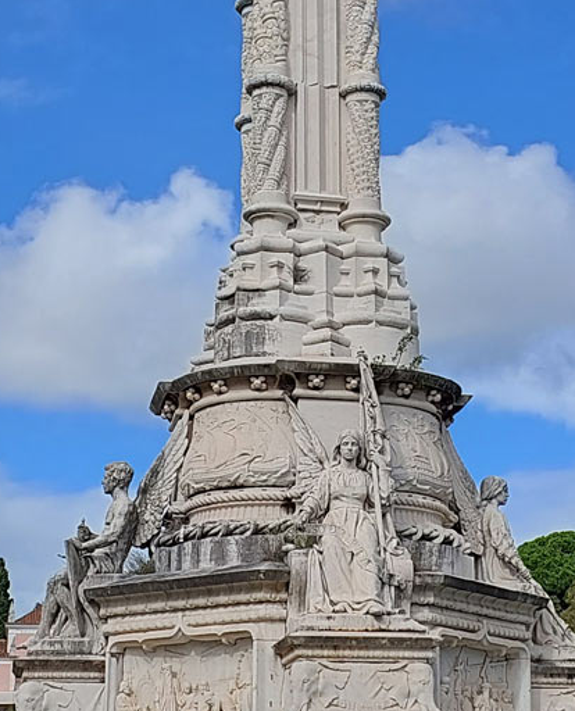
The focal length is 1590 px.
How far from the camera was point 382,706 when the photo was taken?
622 inches

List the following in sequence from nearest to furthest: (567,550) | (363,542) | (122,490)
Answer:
(363,542), (122,490), (567,550)

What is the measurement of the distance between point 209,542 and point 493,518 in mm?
3889

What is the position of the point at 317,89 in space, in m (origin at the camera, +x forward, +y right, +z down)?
(21.90, 0.42, -3.69)

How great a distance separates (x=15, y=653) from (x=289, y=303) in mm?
5391

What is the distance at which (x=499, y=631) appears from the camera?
18.9 meters

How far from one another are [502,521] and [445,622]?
2.33 metres

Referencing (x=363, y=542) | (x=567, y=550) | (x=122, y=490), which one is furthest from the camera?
(x=567, y=550)

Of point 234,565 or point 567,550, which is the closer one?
point 234,565

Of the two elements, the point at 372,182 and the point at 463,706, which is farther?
the point at 372,182

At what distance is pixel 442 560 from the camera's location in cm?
1836

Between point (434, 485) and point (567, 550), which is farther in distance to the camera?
point (567, 550)

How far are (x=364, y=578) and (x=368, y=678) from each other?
1.09 meters

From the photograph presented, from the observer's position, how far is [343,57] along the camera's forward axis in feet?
71.9

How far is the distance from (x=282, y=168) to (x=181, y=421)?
12.1 ft

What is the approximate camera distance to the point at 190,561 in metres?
18.0

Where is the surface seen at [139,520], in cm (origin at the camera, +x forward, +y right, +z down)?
(1983, -181, 200)

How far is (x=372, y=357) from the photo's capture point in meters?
19.9

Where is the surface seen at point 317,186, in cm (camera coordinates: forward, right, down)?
(2163, 41, -230)

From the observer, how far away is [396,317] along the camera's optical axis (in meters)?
20.6

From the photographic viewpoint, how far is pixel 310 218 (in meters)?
21.5

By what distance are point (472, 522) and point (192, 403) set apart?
12.3ft

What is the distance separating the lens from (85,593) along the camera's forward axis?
18756mm
